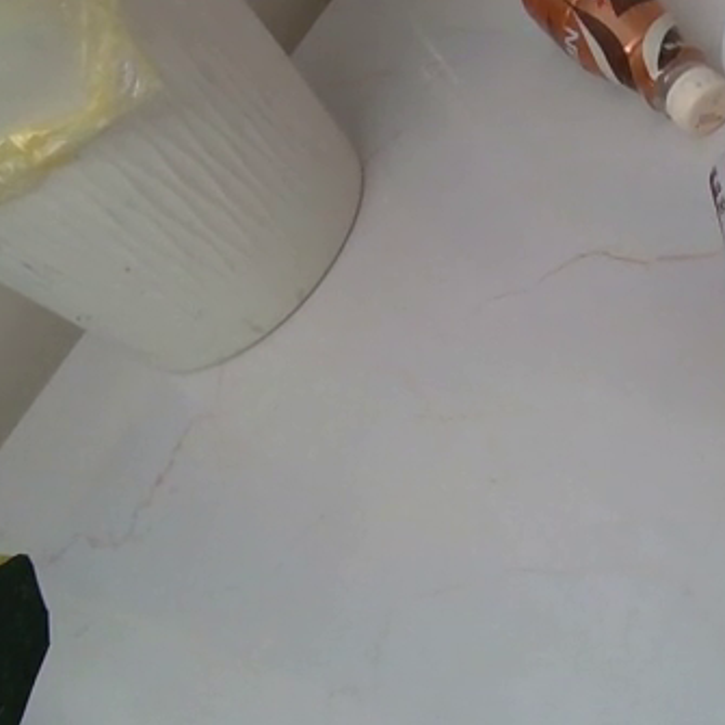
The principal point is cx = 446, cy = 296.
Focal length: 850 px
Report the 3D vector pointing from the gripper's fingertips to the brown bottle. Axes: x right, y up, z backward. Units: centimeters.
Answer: (8.6, 18.8, -37.6)
